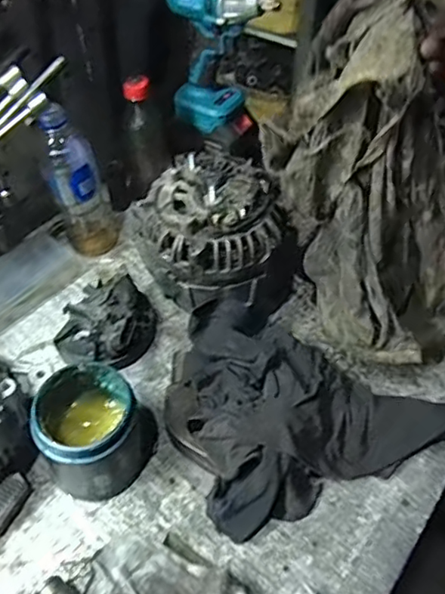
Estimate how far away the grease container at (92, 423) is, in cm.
53.3
